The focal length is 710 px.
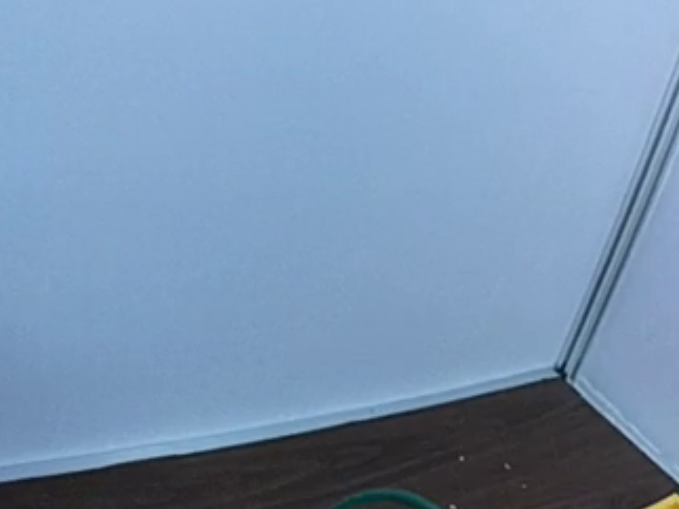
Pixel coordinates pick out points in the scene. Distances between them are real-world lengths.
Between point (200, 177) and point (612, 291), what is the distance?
2.146 ft

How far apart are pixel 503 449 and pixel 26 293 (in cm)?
58.6

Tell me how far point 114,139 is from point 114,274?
0.422ft

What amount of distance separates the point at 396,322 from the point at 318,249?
6.55 inches

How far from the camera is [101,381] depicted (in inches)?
26.88

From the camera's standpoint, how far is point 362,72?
65.5 centimetres

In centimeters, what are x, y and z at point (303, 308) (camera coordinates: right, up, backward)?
(-3.9, -5.7, -76.3)

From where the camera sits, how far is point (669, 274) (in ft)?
2.995

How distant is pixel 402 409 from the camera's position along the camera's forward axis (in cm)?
88.8

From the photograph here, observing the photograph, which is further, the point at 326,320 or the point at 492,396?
the point at 492,396

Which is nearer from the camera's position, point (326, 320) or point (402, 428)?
point (326, 320)

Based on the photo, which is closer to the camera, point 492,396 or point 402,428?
point 402,428

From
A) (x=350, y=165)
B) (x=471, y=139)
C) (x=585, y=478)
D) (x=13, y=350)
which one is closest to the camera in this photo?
(x=13, y=350)

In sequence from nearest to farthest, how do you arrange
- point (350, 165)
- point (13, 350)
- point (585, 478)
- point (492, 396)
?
point (13, 350)
point (350, 165)
point (585, 478)
point (492, 396)

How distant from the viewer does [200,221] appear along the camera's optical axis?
2.148 feet

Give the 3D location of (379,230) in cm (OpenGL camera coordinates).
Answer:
(4.3, 2.6, -76.1)

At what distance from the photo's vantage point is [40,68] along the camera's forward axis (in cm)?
51.9

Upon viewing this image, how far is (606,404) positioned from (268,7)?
76.7 centimetres

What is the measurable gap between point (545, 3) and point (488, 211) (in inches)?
9.99

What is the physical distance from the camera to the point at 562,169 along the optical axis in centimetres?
85.3

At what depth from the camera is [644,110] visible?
0.873 metres

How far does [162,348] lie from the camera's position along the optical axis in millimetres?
701

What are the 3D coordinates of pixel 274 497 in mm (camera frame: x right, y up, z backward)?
(-73, -251, -712)
